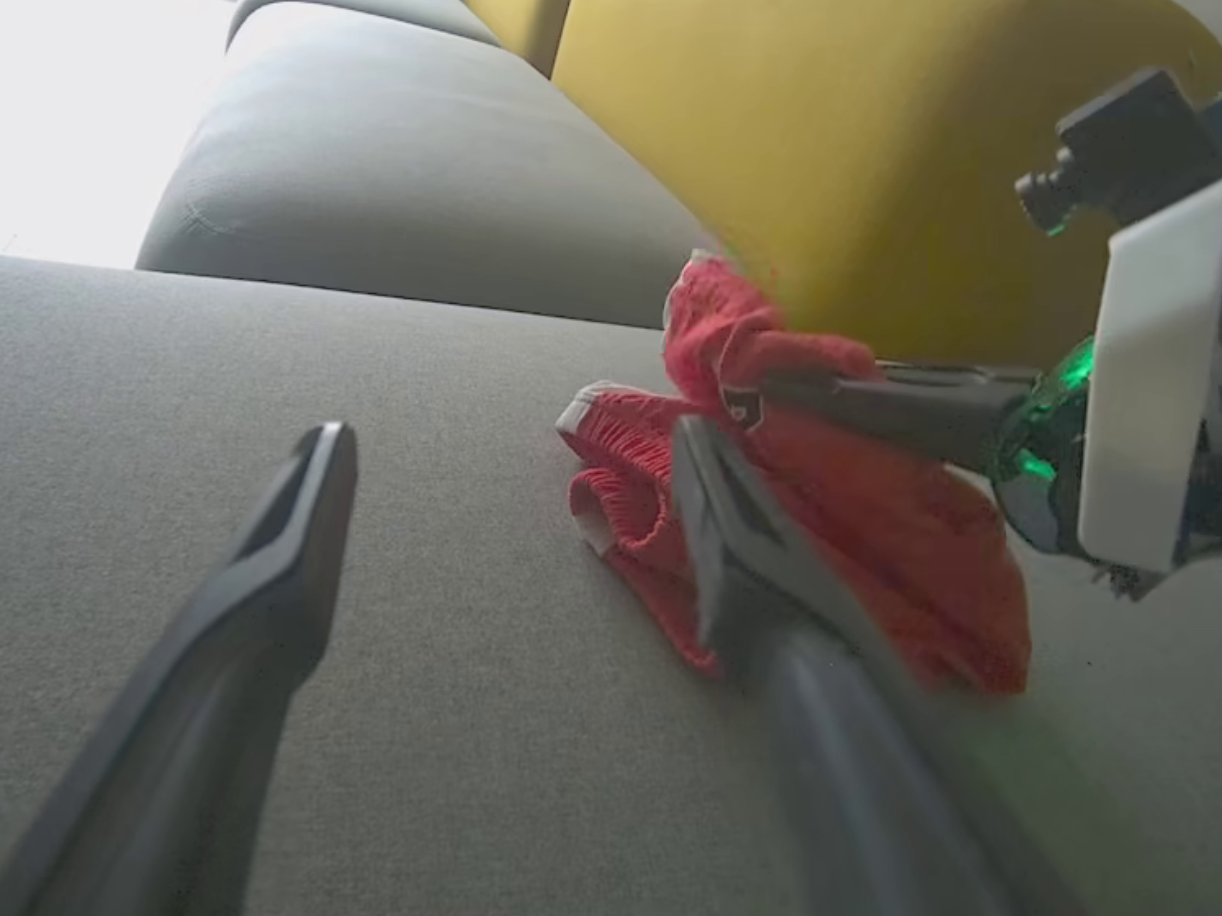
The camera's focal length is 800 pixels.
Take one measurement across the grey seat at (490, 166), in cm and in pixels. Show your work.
Physical size ≈ 51.4 cm
Edges: (194, 132), (660, 186)
Size in the image = √((660 - 194)² + (186 - 132)²) = 469 px
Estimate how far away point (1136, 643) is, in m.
0.346
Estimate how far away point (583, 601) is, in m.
0.288
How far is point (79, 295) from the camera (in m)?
0.398
